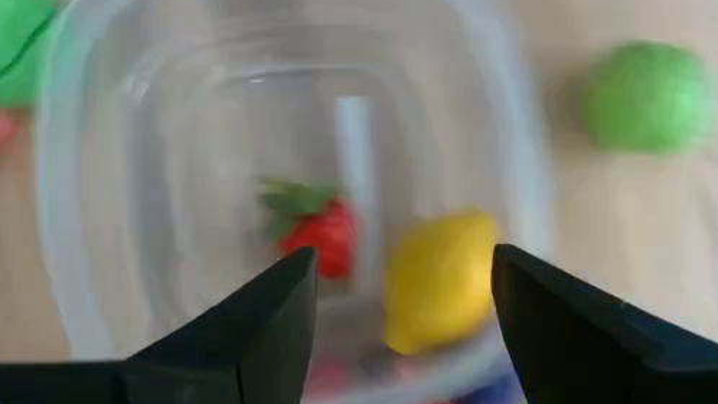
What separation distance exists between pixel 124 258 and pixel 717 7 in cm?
31.9

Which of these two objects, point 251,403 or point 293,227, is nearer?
point 251,403

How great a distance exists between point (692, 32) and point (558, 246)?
0.451 ft

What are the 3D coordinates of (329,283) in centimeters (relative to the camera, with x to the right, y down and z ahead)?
(-1.3, 3.5, 20.6)

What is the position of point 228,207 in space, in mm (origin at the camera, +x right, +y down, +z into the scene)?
(-56, 2, 204)

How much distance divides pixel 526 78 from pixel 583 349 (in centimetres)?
18.3

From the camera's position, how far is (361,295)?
20.8 cm

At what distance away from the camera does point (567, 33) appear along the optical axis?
0.23 m

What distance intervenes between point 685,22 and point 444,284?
20.1 centimetres

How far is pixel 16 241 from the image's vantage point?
0.19m

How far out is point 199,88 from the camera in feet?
0.67

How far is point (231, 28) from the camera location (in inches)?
8.22

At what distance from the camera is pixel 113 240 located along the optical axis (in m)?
0.20

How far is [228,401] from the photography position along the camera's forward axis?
57mm

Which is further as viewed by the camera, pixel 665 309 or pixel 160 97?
pixel 665 309

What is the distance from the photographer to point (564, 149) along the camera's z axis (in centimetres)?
22.6

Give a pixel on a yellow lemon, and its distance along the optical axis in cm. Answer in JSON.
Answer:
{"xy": [437, 277], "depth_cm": 16.9}

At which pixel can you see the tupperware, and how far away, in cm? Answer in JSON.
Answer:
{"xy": [286, 170], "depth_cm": 20.8}

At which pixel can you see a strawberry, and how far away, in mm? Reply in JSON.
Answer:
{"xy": [316, 235], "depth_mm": 195}

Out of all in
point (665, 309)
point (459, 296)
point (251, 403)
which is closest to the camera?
point (251, 403)
